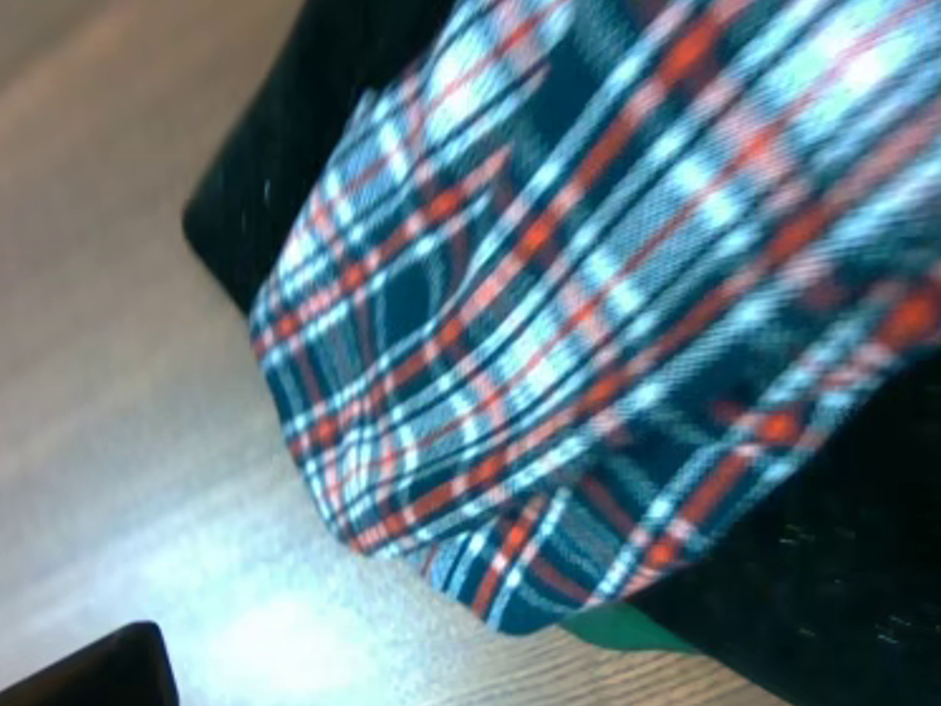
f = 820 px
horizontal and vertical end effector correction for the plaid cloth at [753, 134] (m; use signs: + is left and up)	[-0.028, +0.050]
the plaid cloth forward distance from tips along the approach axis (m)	0.068
